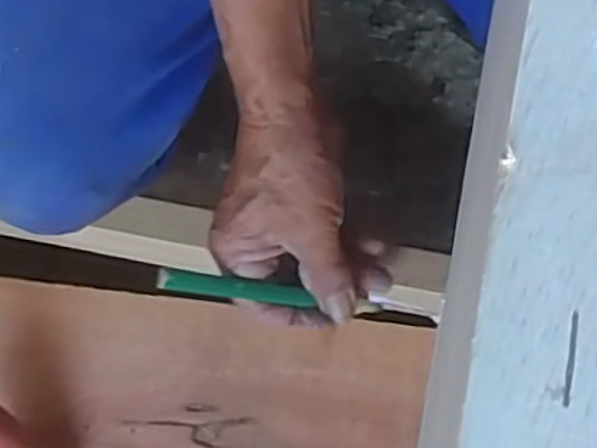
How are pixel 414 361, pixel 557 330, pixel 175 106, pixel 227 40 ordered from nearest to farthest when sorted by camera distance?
pixel 557 330
pixel 227 40
pixel 175 106
pixel 414 361

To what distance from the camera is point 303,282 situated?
0.463 m

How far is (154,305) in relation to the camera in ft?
1.879

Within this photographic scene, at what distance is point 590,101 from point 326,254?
0.347m

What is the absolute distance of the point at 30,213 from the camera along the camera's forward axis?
0.461 metres

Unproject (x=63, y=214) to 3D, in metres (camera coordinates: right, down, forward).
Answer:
(-0.129, -0.005, 0.466)

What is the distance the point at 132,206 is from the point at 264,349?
13.4 cm

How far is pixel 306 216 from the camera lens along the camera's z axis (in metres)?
0.433

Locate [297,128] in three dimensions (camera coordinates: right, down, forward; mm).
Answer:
(0, -49, 430)

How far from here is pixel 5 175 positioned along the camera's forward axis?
0.440 metres

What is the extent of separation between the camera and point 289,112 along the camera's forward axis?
42.9 centimetres

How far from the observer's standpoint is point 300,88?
17.01 inches

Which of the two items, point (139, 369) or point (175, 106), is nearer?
point (175, 106)

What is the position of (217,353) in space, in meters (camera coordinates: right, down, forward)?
(-0.054, 0.087, 0.561)

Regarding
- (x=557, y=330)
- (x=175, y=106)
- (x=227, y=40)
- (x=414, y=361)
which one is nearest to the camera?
(x=557, y=330)

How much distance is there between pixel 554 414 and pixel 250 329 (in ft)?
1.581

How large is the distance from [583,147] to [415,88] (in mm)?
594

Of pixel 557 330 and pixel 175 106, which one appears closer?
pixel 557 330

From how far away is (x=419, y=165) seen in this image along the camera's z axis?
2.170 feet

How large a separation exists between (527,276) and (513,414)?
16 millimetres

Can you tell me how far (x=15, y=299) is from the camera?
0.574 meters

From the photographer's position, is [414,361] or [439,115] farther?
[439,115]

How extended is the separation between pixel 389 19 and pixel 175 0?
0.986ft
